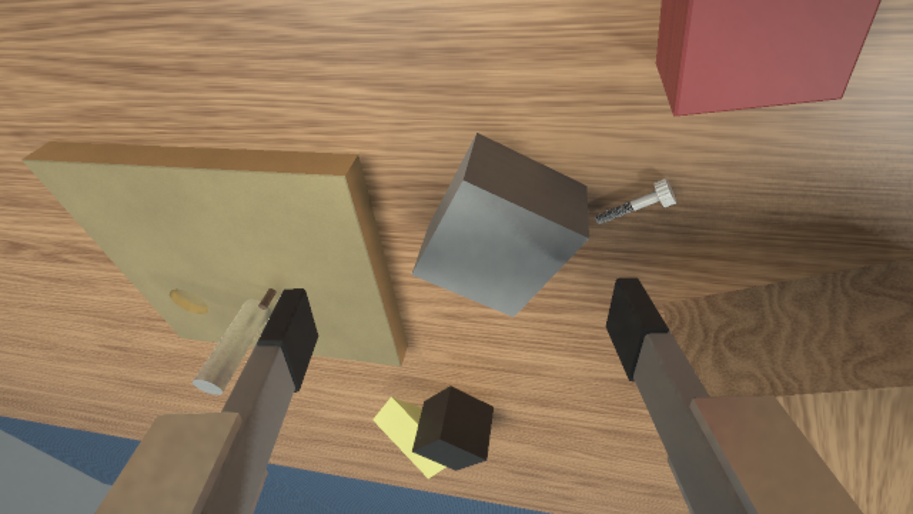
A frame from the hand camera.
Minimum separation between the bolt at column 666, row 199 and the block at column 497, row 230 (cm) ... 0.9
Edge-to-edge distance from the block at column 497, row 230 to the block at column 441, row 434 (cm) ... 12.9
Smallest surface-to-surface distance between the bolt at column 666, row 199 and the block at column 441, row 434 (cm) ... 17.1
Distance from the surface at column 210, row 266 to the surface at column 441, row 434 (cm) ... 16.5
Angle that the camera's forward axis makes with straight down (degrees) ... 47
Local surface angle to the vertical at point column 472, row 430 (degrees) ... 0
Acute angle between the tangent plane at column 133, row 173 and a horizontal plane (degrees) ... 2
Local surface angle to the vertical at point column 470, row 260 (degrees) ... 90
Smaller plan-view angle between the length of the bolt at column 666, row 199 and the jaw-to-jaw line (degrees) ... 37
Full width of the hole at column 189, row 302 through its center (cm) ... 2.2
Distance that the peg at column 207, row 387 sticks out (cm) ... 4.8
